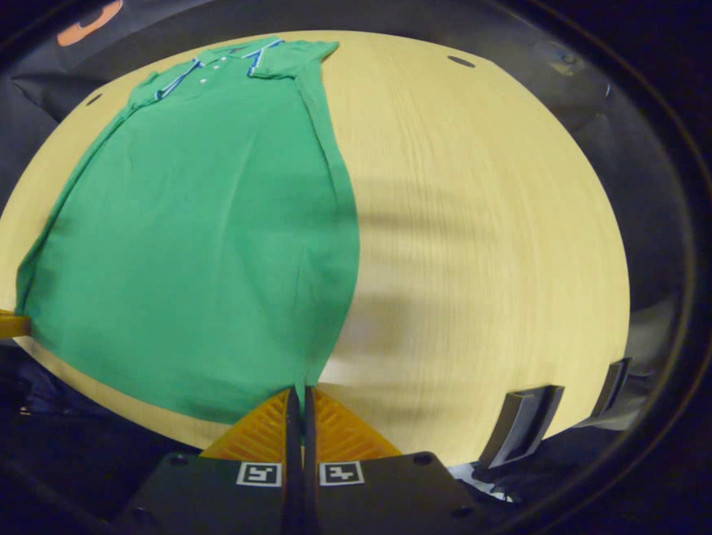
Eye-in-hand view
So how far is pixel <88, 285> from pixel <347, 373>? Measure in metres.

0.221 metres

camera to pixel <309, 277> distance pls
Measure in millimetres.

147 millimetres

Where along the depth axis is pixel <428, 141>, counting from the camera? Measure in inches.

7.6 inches

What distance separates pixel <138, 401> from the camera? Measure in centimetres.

11.2 centimetres

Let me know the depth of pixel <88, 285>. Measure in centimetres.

12.6 centimetres

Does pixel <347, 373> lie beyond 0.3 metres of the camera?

No

